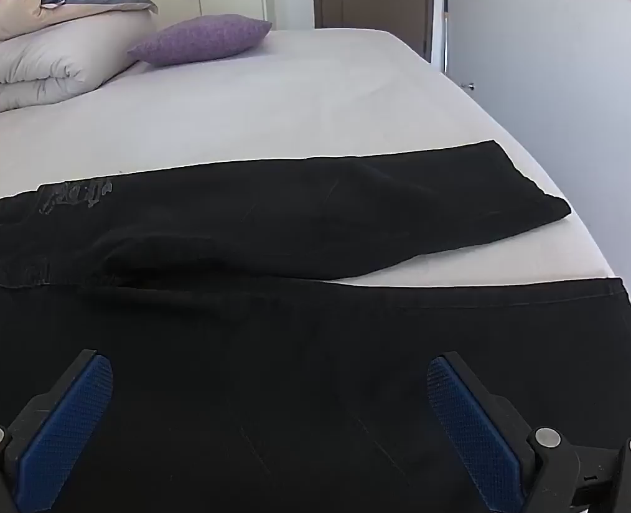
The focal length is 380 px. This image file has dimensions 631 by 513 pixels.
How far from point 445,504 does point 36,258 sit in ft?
0.555

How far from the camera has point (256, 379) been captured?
0.100m

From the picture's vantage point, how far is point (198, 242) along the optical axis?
12.8cm

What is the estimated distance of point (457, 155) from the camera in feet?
0.610

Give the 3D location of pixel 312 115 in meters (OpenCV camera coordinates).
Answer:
(-0.001, -0.093, 0.243)

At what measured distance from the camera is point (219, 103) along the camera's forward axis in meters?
0.269

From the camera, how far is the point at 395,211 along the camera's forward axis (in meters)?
0.151

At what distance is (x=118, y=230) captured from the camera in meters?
0.142

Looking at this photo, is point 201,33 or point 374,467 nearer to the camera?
point 374,467

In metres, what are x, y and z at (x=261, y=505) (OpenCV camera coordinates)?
(-0.011, 0.057, 0.074)

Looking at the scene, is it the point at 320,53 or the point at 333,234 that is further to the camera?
the point at 320,53

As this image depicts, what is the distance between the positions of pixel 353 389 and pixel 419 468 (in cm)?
2.8

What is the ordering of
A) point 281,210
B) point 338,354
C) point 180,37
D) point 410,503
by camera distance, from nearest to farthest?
point 410,503
point 338,354
point 281,210
point 180,37

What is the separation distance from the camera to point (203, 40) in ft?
1.188

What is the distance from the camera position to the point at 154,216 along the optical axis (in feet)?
0.504

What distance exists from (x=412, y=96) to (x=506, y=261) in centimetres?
17.9

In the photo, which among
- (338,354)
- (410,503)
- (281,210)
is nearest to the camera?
(410,503)

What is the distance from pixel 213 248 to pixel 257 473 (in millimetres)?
76

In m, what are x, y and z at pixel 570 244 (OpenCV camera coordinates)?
(0.115, -0.005, 0.145)

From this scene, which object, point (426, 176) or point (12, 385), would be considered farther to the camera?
point (426, 176)

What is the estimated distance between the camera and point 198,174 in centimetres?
17.7

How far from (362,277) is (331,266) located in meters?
0.011

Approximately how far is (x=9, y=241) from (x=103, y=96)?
239 millimetres
